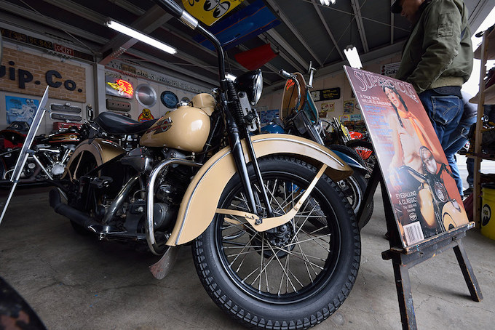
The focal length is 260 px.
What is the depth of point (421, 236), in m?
0.955
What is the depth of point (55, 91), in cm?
496.2
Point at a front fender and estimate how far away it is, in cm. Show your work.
Position in the image: (225, 171)
Endpoints: (167, 241), (322, 145)
Apparent span = √((322 − 167)² + (241 − 145)²) = 182 px
Real span ≈ 69.8 cm
Depth = focal length × real span / apparent span = 260 × 69.8 / 182 = 99.7 cm
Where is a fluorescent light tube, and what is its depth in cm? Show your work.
Position in the image: (140, 36)
Endpoints: (105, 22), (176, 51)
Apparent span = √((176 − 105)² + (51 − 22)²) = 77 px
Real span ≈ 120.2 cm
Depth = focal length × real span / apparent span = 260 × 120.2 / 77 = 405.9 cm
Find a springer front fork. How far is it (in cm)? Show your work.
Position in the image: (244, 163)
Endpoints: (231, 86), (260, 223)
Apparent span = √((260 − 231)² + (223 − 86)²) = 140 px
Real span ≈ 54.3 cm
Depth = focal length × real span / apparent span = 260 × 54.3 / 140 = 100.8 cm
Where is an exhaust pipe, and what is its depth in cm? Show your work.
Position in the image: (69, 210)
Endpoints: (49, 195), (100, 224)
Apparent span = √((100 − 49)² + (224 − 195)²) = 59 px
Real span ≈ 31.9 cm
Depth = focal length × real span / apparent span = 260 × 31.9 / 59 = 140.6 cm
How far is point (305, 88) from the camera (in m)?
1.811
